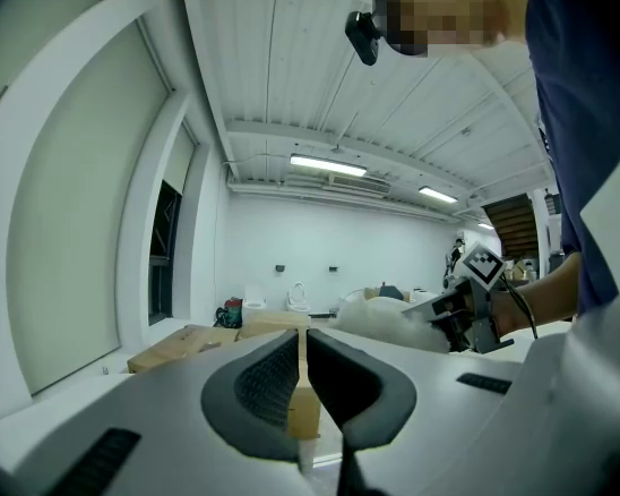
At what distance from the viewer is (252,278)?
306.5 centimetres

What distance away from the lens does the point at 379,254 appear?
375.4 centimetres

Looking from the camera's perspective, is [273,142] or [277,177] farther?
[277,177]

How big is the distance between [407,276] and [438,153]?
2828 mm

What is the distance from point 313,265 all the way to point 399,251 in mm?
2174

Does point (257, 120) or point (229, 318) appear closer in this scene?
point (257, 120)

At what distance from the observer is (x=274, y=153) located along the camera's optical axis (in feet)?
8.07

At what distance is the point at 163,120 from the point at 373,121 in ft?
7.22

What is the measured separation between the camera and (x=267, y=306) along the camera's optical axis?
3083 mm

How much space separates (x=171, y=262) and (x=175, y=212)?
55.2 centimetres

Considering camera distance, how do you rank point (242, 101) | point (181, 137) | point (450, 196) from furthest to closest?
point (450, 196) > point (242, 101) > point (181, 137)

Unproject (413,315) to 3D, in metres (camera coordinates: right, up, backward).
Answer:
(0.148, -0.096, -0.216)

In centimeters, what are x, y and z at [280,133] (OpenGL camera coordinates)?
(-34.8, 140.1, -181.9)

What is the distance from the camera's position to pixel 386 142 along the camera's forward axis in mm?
2103

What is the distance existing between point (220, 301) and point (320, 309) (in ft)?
6.29

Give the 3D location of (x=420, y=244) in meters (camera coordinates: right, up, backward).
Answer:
(2.894, 0.098, -4.093)

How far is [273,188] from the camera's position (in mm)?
2909

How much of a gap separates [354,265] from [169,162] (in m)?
3.50

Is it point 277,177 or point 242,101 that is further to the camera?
point 277,177

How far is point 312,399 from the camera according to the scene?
0.75 meters

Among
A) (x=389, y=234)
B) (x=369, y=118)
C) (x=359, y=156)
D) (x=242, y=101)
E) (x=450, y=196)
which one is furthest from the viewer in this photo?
(x=389, y=234)

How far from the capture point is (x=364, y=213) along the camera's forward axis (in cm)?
376.7

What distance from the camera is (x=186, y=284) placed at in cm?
154.7
